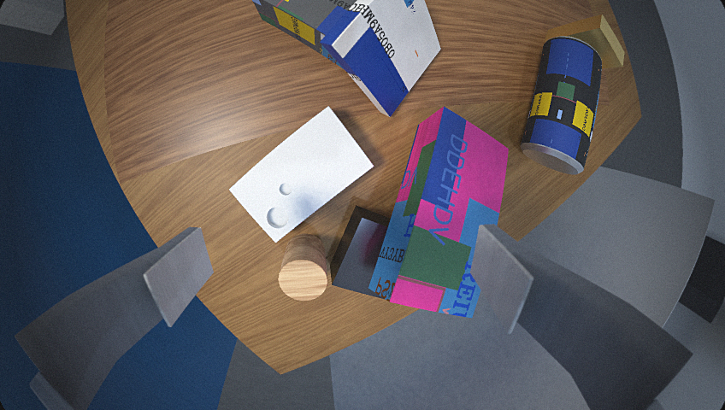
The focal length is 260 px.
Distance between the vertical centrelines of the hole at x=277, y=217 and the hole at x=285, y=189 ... 21 millimetres
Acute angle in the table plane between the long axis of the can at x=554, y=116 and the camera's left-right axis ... 71°
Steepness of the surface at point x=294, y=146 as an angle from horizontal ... 0°
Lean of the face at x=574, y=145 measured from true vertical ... 70°
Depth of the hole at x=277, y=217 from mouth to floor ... 6 millimetres
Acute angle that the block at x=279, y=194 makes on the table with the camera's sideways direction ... 36°
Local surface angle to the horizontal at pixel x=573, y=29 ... 90°
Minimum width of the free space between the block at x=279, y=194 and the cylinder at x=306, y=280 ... 11 millimetres
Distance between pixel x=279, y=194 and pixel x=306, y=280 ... 61 millimetres
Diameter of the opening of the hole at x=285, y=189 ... 9 millimetres
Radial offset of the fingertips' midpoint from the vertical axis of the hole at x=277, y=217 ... 37 millimetres
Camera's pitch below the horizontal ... 72°
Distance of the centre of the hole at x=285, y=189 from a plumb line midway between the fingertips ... 29 millimetres
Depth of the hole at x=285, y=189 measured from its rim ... 4 millimetres
